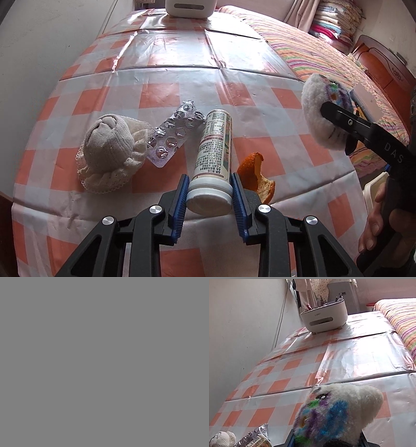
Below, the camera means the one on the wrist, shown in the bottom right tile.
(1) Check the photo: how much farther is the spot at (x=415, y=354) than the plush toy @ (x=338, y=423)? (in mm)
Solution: 248 millimeters
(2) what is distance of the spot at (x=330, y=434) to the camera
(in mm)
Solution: 87 millimeters
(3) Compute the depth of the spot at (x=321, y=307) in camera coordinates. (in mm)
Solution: 617 millimeters
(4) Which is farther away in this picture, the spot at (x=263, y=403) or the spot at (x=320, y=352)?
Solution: the spot at (x=320, y=352)
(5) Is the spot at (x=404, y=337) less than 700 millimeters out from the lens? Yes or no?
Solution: yes
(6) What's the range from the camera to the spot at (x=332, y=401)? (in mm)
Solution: 101 millimeters
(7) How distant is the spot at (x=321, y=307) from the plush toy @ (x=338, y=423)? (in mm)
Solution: 598 millimeters
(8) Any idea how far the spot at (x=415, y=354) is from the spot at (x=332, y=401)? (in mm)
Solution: 359 millimeters
